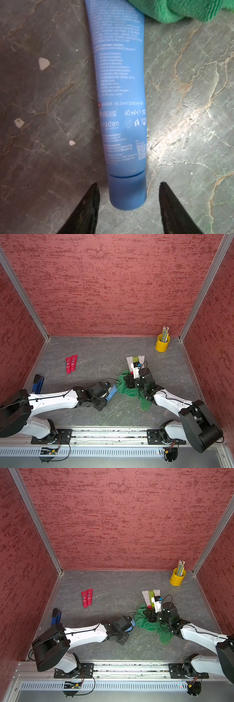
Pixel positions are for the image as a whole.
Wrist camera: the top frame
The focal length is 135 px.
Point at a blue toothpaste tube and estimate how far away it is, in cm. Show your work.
Pixel: (121, 98)
Endpoints: (98, 103), (145, 97)
Size in pixels = √((145 - 98)² + (103 - 97)²) = 47 px
True size ≈ 3.4 cm
Depth = focal length · true size / size in pixels = 135 · 3.4 / 47 = 9.8 cm
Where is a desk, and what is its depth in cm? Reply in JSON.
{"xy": [229, 98], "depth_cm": 12.3}
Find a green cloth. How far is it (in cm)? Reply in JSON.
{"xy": [187, 4], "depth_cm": 8.6}
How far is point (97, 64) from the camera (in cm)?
9.4
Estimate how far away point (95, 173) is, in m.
0.116
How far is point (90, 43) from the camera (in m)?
0.109
